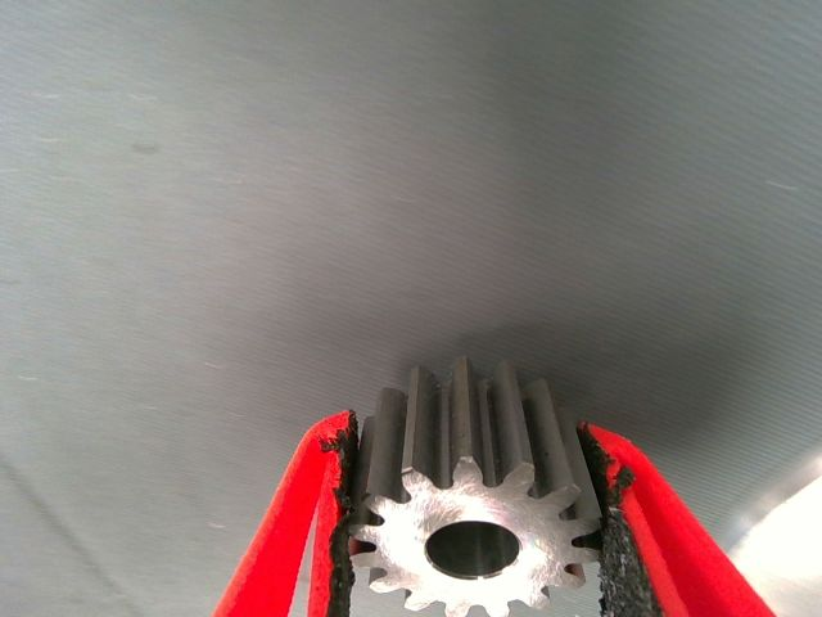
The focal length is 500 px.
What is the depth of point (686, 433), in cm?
11.0
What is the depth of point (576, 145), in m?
0.08
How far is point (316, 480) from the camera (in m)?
0.07
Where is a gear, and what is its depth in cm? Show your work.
Pixel: (475, 495)
Endpoints: (353, 487), (591, 487)
Size in pixels = 591 - 353 = 238 px
True size ≈ 3.7 cm
Depth = focal length * true size / size in pixels = 500 * 3.7 / 238 = 7.8 cm
